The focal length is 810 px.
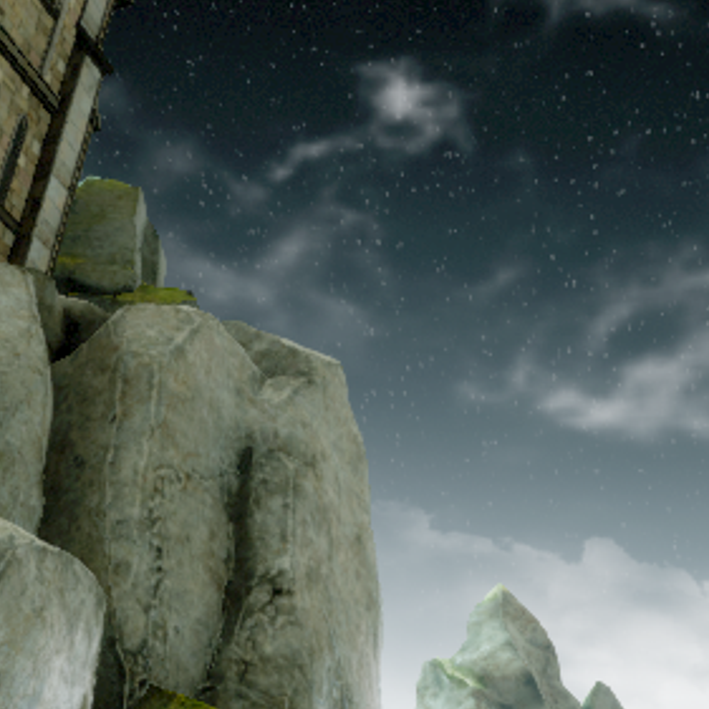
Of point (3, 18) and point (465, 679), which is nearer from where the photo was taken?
point (3, 18)

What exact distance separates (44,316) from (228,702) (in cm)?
668

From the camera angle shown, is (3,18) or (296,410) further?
(3,18)

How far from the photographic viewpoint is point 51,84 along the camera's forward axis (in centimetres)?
1846

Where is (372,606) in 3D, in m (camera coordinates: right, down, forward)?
(0.27, 5.07, 16.02)

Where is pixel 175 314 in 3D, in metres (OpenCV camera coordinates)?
(-2.96, -0.63, 12.93)

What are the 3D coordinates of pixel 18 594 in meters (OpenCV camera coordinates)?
(-2.48, 1.78, 5.49)

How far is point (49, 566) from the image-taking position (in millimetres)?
6053

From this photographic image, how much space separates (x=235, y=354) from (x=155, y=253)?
1051 centimetres

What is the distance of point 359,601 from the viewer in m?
15.5

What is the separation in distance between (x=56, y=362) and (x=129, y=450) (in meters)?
2.44

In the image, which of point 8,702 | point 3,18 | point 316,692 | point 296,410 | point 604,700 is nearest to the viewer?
point 8,702

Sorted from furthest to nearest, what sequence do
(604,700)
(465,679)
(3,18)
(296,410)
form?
(604,700)
(465,679)
(3,18)
(296,410)

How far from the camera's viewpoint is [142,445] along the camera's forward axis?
11.3 m

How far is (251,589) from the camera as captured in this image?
12.2 m

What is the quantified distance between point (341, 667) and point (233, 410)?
4765 millimetres

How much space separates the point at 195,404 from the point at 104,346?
5.53ft

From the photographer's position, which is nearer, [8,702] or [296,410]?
[8,702]

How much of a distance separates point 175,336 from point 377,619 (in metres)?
7.52

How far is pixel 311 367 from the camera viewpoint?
16.8m

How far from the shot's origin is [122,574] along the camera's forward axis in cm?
1046

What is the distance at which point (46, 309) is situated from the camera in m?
12.5

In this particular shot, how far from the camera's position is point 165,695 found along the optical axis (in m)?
9.81
